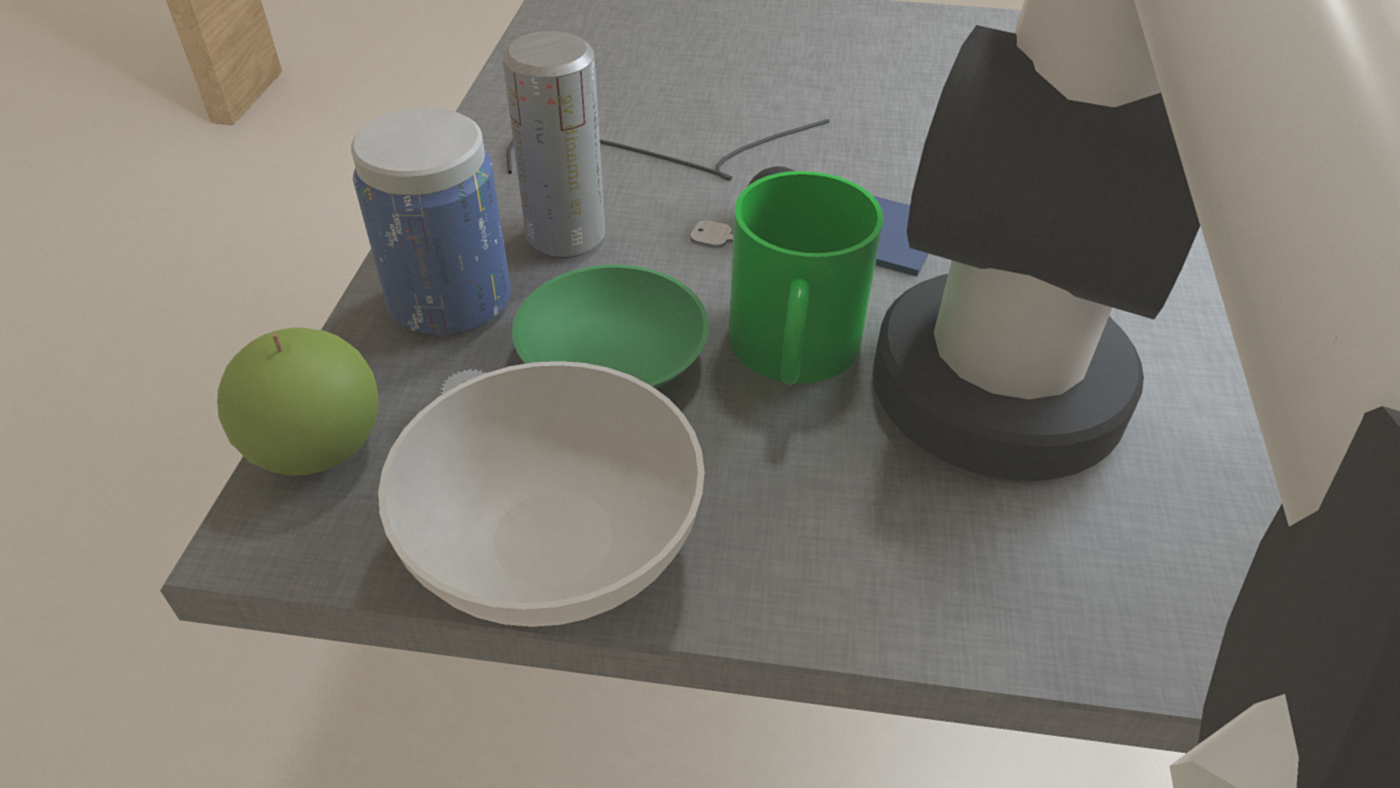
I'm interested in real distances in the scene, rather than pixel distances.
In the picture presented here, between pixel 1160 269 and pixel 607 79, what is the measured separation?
532mm

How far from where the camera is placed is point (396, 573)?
474mm

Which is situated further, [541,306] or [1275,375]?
[541,306]

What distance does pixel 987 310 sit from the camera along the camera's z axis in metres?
0.491

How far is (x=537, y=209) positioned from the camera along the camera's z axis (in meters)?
0.624

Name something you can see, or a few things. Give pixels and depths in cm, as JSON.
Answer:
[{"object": "can", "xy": [556, 141], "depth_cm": 58.6}]

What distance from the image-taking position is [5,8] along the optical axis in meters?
2.286

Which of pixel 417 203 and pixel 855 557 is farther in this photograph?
pixel 417 203

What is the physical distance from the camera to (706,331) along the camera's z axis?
1.849ft

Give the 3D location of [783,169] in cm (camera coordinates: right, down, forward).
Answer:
(5.5, -14.8, 65.0)

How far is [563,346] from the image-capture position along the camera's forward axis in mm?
584

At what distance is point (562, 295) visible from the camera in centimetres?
59.7

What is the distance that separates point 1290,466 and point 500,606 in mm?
283

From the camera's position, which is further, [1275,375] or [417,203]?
[417,203]

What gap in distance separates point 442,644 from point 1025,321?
32.0cm

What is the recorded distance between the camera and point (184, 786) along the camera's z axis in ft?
3.331

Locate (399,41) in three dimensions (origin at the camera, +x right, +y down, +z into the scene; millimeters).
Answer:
(-670, -786, 2203)

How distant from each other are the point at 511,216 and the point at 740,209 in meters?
0.210
